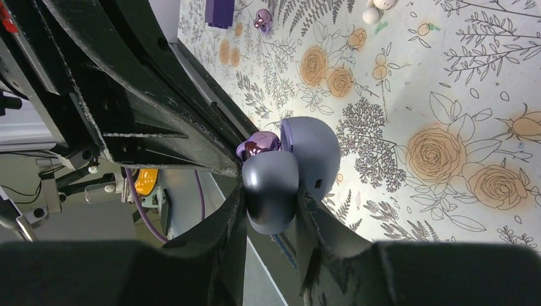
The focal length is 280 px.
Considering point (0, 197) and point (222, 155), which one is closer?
point (222, 155)

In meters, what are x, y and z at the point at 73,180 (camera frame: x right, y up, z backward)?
(-0.811, -0.098, -1.110)

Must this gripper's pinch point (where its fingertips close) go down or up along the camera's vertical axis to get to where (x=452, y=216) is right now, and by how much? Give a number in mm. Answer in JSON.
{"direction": "down", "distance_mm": 23}

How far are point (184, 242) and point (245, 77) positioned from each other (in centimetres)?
35.2

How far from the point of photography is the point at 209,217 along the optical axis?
9.7 centimetres

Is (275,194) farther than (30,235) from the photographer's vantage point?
No

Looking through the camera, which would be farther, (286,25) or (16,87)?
(286,25)

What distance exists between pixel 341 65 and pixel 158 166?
18.2 cm

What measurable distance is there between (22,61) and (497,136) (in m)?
0.255

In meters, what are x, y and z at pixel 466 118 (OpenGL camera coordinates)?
(0.124, 0.024, -0.175)

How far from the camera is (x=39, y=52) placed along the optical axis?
12.1 cm

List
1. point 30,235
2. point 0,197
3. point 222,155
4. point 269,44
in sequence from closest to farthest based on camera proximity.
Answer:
point 222,155
point 269,44
point 0,197
point 30,235

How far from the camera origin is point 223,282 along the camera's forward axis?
67mm

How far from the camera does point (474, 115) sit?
0.562 feet

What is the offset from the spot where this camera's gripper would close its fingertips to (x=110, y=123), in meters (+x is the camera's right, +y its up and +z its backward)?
(-0.091, 0.037, -0.006)

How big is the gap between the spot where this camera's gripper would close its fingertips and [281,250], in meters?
0.231

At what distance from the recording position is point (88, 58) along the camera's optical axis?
0.442 ft

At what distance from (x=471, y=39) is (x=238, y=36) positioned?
31.0cm

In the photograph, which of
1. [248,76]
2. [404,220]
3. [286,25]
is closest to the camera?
[404,220]

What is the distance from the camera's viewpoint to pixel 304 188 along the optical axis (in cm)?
13.1

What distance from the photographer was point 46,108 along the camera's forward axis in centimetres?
14.0

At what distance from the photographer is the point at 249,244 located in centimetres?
43.2

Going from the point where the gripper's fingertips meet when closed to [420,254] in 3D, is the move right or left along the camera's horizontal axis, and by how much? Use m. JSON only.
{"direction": "right", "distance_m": 0.018}

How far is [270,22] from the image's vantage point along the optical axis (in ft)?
1.103

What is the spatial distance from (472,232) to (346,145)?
117 mm

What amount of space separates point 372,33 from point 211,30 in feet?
1.108

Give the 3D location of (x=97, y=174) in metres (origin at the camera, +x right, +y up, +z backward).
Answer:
(-0.769, -0.083, -1.201)
